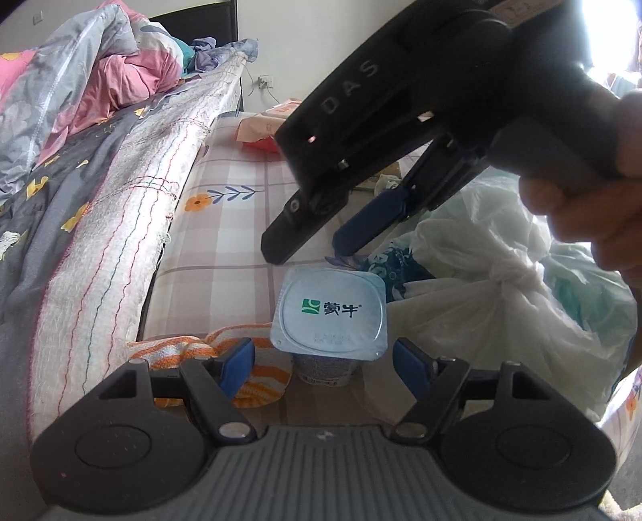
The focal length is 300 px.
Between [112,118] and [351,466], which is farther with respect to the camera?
[112,118]

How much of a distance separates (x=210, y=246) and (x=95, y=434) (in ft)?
0.84

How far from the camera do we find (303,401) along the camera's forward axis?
0.629 ft

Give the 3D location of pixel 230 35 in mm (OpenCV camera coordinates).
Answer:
(-555, -1398, 1280)

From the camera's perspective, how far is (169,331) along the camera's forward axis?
0.22 meters

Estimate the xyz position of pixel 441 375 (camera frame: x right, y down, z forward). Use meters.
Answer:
(0.036, 0.032, 0.084)

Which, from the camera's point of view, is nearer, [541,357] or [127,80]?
[541,357]

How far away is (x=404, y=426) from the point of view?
6.1cm

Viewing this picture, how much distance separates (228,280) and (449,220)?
0.621 ft

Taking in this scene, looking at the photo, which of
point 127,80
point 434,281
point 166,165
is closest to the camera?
point 434,281

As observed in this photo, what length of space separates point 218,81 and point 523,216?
3.101ft

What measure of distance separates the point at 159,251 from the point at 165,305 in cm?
5.9

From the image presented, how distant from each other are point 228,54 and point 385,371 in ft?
4.99

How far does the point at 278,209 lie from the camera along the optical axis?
338 millimetres

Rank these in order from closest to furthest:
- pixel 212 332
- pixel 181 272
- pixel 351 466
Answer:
1. pixel 351 466
2. pixel 212 332
3. pixel 181 272

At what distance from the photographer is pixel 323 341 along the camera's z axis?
0.505ft

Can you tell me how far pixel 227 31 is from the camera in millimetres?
1252

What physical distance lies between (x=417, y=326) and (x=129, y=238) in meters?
0.22

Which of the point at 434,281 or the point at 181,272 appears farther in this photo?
the point at 181,272

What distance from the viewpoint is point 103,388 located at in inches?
2.58

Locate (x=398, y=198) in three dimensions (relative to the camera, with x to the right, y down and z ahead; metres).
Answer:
(0.041, -0.041, 0.158)

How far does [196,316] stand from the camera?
0.23 m

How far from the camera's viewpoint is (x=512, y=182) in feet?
0.61
